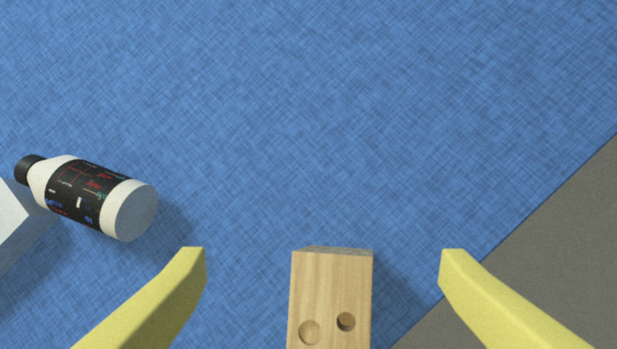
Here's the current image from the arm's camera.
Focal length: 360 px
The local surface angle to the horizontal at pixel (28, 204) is 90 deg.
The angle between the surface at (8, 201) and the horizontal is 0 deg.
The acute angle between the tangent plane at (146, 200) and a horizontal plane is 90 deg.
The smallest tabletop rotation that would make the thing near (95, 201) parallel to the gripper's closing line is 19 deg.
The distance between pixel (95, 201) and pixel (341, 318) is 8.5 in.
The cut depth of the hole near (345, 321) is 0.5 in.
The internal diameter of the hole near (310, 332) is 0.6 in.
